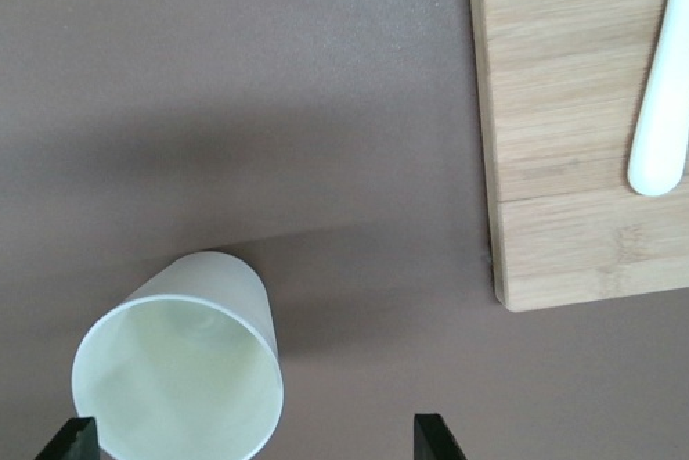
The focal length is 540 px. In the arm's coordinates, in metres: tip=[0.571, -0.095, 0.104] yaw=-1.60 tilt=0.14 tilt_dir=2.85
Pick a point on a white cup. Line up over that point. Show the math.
White cup: pixel (175, 372)
Going straight down, the gripper lands at: (274, 293)
Offset right in the picture ≈ -0.045 m
Offset up in the picture ≈ -0.027 m
Picture right, in the arm's axes = (cos(yaw), sin(yaw)) = (cos(-1.60), sin(-1.60)) = (-0.029, -1.000)
Picture up, in the arm's axes = (-sin(yaw), cos(yaw)) = (1.000, -0.029)
Move = offset right * picture right + offset up * picture up = -0.045 * (-0.029, -1.000) + (-0.027) * (1.000, -0.029) = (-0.026, 0.046) m
Target = tip + move = (0.571, -0.095) + (-0.026, 0.046) = (0.545, -0.049) m
Distance to move = sqrt((-0.026)^2 + 0.046^2) = 0.053 m
Already lined up (within 0.02 m)? 0.053 >= 0.02, so no
